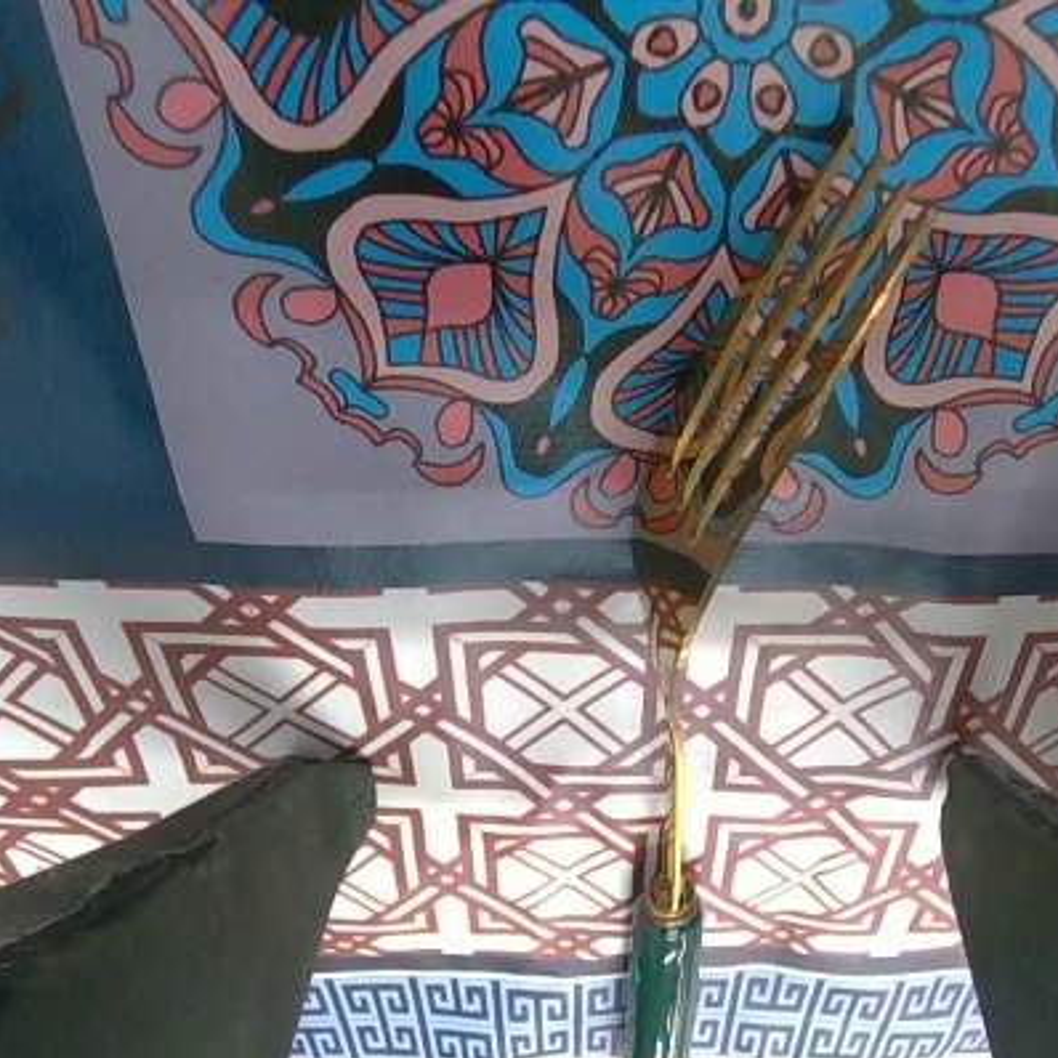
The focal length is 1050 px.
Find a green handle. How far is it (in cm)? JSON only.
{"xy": [665, 937], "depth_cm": 16.9}
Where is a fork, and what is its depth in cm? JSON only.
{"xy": [748, 418], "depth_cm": 11.1}
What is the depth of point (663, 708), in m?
0.143
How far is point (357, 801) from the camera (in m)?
0.152
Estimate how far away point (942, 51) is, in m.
0.088
